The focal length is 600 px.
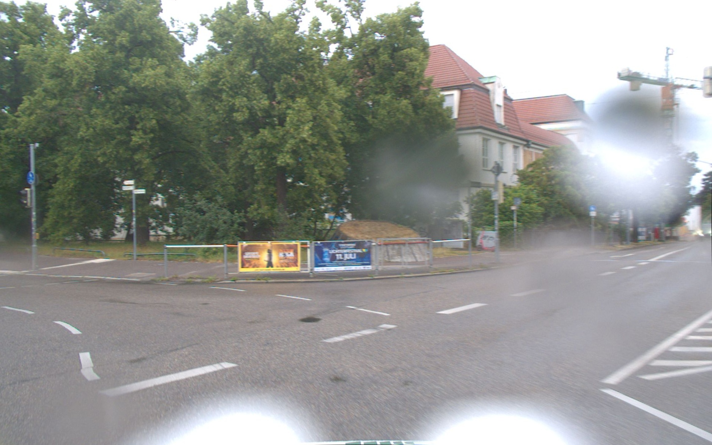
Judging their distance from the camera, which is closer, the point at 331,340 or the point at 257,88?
the point at 331,340

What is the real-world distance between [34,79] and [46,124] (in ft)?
14.1

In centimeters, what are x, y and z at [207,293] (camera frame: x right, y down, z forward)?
(-367, 168, 1422)

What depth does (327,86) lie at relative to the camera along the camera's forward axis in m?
25.1

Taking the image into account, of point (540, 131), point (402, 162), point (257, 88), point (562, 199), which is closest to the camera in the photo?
point (257, 88)

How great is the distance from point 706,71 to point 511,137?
3353 cm

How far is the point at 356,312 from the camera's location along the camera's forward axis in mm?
10300

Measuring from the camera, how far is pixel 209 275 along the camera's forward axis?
18.2 meters

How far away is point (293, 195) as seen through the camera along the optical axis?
2465 cm

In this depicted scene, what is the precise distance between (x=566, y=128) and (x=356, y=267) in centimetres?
6774

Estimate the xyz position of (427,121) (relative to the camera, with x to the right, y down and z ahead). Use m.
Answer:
(3.62, -5.14, 33.14)

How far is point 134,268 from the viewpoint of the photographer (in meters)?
20.2

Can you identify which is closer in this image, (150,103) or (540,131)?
(150,103)

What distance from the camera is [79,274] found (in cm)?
1916

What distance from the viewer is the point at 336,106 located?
83.9 ft

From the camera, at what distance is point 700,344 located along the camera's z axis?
24.2 feet

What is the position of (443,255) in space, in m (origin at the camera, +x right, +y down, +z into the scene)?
(3.53, 1.49, 25.82)

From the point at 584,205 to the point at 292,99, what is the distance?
33.4 metres

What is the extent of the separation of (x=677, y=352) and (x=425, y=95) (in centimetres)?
2522

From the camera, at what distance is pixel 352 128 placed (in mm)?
29458

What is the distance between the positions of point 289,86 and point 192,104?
630cm

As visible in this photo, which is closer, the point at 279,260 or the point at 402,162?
the point at 279,260

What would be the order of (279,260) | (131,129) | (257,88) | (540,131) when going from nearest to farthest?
(279,260) < (257,88) < (131,129) < (540,131)
